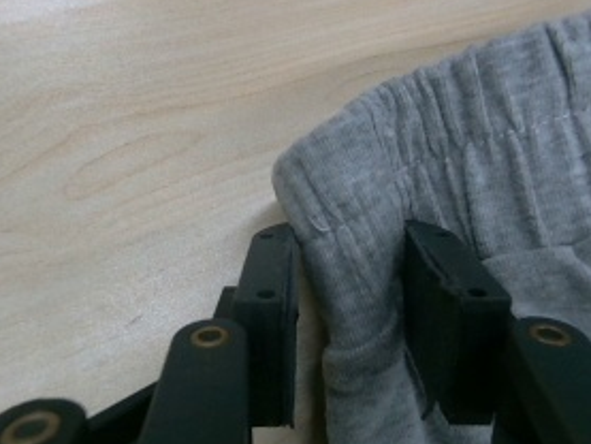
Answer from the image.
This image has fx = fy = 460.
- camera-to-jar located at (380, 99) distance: can't see any jar
- the spot at pixel (137, 395) distance to camera: 0.068 m
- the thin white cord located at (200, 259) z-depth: no thin white cord visible
- gathered elastic waistband pixel: (545, 90)
